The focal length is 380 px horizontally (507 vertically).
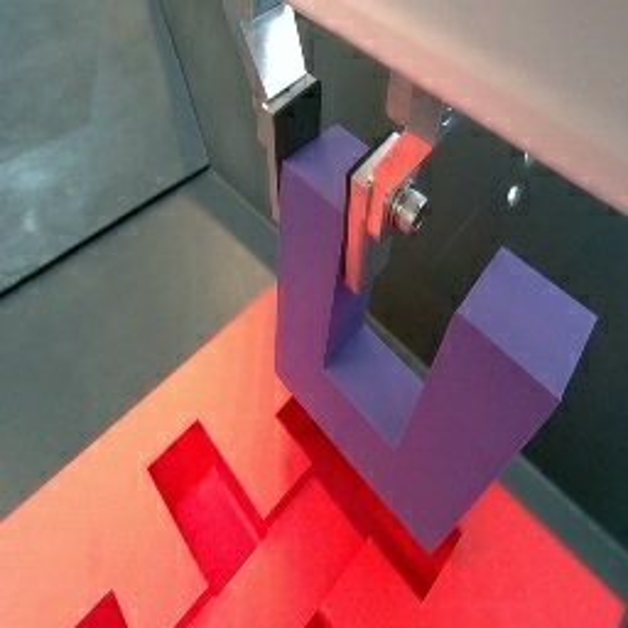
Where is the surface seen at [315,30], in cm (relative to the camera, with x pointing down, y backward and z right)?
(-16.5, -29.5, 0.6)

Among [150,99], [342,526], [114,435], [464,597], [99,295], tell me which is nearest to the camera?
[464,597]

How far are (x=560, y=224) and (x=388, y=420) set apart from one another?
14.4cm

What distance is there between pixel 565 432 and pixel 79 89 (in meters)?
0.49

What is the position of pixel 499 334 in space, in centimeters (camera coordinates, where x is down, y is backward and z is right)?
(0.4, -10.3, 5.2)

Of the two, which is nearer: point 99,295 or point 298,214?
point 298,214

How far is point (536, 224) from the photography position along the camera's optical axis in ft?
0.74

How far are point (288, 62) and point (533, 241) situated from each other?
17.9cm

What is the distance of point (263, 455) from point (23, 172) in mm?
339

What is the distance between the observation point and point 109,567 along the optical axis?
0.603 feet

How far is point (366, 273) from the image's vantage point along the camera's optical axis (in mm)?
136

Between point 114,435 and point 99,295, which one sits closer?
point 114,435

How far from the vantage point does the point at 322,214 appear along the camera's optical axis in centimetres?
13.0

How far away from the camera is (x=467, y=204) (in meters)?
0.25

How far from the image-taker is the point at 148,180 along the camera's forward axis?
423mm

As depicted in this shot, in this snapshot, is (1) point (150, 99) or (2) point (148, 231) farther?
(1) point (150, 99)

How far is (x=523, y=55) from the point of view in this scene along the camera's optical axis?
0.06 meters

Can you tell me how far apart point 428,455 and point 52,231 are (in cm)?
39.2

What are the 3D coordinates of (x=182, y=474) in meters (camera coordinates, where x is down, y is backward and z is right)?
(0.075, -0.236, -0.077)

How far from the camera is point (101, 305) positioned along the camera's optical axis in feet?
1.14

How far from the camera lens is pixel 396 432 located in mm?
157

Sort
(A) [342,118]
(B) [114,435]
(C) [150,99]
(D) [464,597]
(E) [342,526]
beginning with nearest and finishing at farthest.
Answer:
(D) [464,597], (E) [342,526], (B) [114,435], (A) [342,118], (C) [150,99]

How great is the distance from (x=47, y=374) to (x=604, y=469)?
40.1 centimetres
